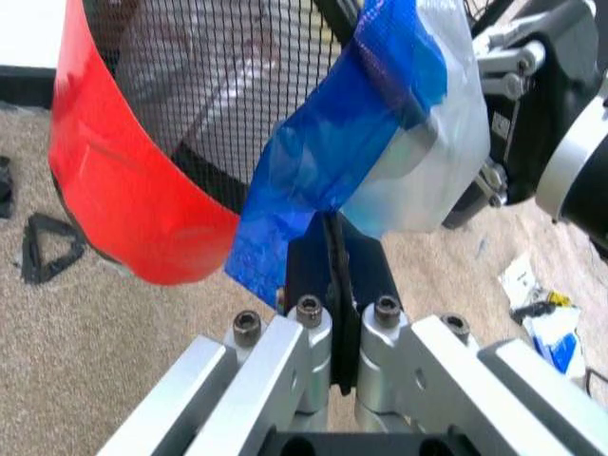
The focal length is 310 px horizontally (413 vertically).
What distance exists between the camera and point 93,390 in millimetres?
333

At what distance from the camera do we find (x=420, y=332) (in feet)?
0.244

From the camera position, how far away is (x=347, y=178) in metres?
0.130

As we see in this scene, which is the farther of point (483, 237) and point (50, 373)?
point (483, 237)

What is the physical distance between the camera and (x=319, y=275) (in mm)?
108

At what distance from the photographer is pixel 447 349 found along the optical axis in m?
0.069

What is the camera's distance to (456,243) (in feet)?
2.521

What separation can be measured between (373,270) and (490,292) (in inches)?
31.09

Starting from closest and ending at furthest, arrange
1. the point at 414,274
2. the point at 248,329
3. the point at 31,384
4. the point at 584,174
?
the point at 248,329 < the point at 584,174 < the point at 31,384 < the point at 414,274

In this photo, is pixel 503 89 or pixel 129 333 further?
pixel 129 333

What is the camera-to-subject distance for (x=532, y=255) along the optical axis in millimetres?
933

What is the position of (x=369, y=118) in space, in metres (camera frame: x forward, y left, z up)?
(0.119, -0.026, 0.032)

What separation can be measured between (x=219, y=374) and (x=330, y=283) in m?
0.044

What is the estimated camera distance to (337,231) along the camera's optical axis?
12.4cm

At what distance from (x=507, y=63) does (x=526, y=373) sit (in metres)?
0.156

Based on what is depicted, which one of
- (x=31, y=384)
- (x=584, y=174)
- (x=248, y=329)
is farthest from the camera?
(x=31, y=384)

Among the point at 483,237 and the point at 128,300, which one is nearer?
the point at 128,300

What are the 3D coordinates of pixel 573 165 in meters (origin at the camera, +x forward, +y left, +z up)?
(0.171, -0.151, 0.027)

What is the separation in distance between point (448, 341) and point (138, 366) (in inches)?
15.08

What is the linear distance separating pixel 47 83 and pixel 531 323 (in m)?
1.004

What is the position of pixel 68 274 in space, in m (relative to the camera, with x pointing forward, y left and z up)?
(0.364, 0.279, -0.039)

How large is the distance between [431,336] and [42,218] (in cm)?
45.7

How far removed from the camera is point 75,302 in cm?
35.7
